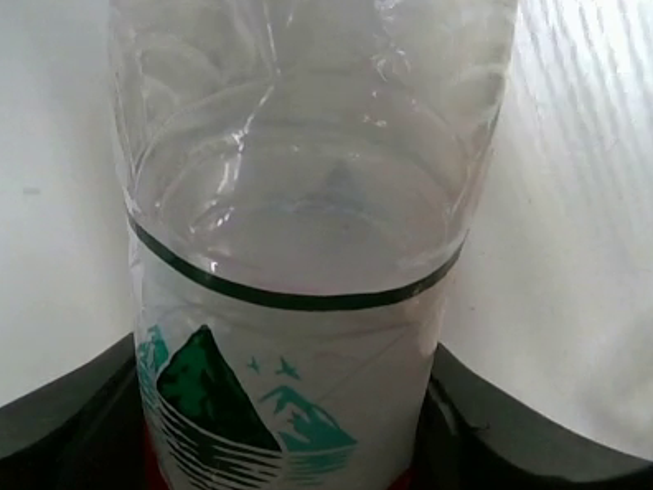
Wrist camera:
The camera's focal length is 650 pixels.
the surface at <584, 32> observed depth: 16 centimeters
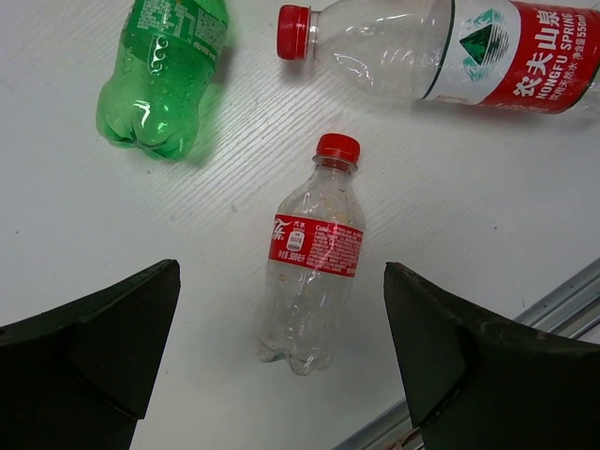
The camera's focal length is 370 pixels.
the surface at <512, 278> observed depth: 28 centimeters
